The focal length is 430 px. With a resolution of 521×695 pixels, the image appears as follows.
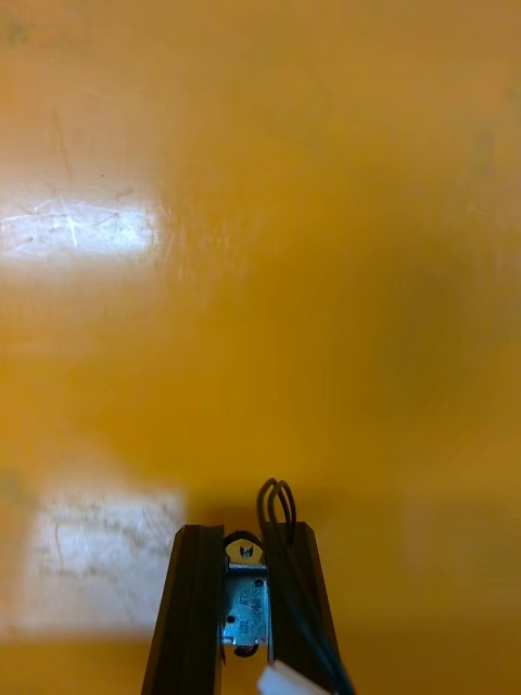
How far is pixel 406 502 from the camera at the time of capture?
0.108 metres

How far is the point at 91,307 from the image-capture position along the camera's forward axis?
0.097 meters

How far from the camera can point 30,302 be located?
9.6 cm

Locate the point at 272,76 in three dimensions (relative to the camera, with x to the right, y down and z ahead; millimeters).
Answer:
(5, -54, 87)

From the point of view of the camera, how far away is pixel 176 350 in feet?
0.324

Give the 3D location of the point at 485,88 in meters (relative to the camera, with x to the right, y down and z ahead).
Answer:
(0.049, -0.052, 0.088)

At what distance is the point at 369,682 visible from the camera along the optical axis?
0.119m

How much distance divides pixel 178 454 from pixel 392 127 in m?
0.088

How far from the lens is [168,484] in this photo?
0.106 m

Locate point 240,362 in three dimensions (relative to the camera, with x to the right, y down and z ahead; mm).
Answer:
(-2, 6, 100)

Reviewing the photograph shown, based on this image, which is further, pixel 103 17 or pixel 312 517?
pixel 312 517

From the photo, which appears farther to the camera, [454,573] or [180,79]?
[454,573]

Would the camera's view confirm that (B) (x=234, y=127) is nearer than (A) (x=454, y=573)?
Yes

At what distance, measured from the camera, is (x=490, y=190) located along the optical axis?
0.092 metres

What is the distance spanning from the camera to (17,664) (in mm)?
117

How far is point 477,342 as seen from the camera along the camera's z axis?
99mm

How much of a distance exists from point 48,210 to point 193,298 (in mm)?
37

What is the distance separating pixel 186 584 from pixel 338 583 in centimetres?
5.0

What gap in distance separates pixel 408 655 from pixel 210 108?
0.149 m

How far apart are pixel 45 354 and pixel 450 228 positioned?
9.6 cm

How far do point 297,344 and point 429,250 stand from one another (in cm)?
3.6
